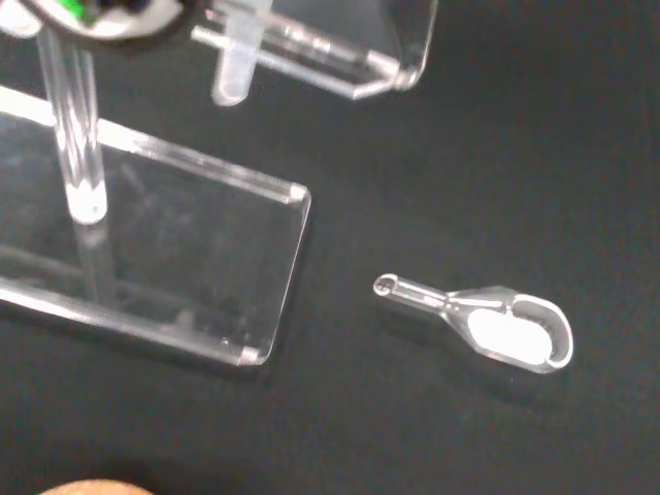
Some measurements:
Estimate the distance that separates the black cloth @ (496, 144) and pixel (245, 122). In millimetres, please. Just the number.

154

Less than 930 mm from the camera: is that where the black cloth @ (496, 144) is?

Yep

How much extra distance from the camera does pixel (488, 75) have compared with pixel (277, 216) in millimetres? Just the number.

86

Give me the depth of pixel (284, 104). In millimetres, please. Just the number.

357

distance from camera to pixel (245, 122) in millimetres? Just the number.

345

What depth does the camera see pixel (246, 390) at in millimetres? Just the number.

284

camera to pixel (163, 401) distance pls
In millimetres, please. Just the number.

272

More than 200 mm between the camera and pixel (303, 292)?

Yep

